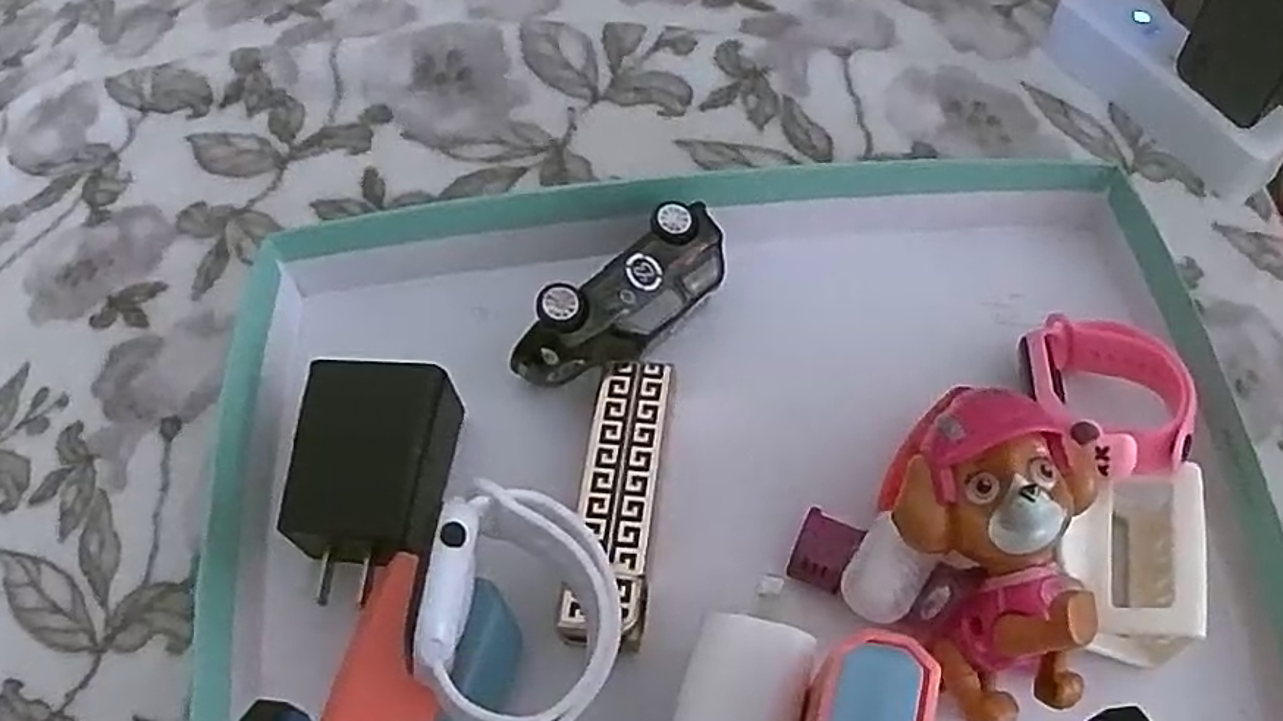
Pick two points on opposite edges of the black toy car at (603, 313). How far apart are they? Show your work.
Physical span ≈ 7.3 cm
Opposite edges: (518, 374), (720, 230)
Span in pixels = √((720 - 518)² + (374 - 230)²) = 248 px
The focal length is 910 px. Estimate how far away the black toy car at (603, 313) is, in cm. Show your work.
Distance from the camera = focal length · physical span / span in pixels = 910 · 7.3 / 248 = 26.8 cm
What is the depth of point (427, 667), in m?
0.179
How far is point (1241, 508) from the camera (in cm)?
23.2
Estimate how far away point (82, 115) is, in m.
0.338
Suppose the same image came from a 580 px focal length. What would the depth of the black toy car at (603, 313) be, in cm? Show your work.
Distance from the camera = focal length · physical span / span in pixels = 580 · 7.3 / 248 = 17.1 cm
